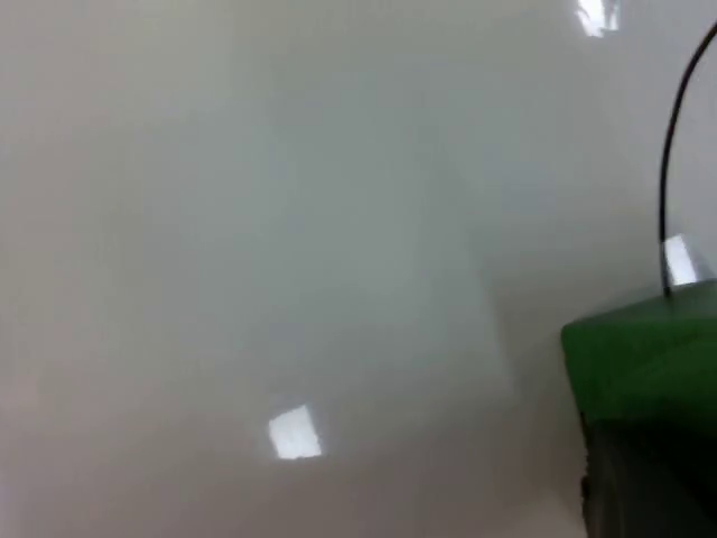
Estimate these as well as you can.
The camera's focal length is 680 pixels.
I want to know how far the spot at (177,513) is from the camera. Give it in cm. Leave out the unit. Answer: 10.9
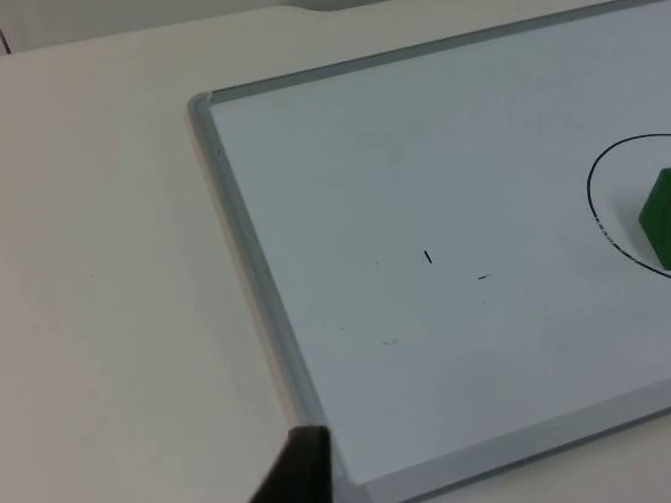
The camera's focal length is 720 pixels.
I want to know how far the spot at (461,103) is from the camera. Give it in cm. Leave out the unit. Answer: 61.2
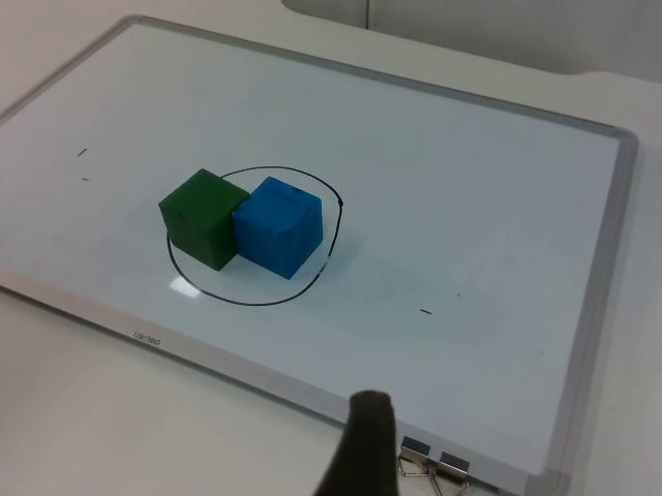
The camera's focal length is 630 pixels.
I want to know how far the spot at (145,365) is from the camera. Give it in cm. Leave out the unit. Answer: 44.4
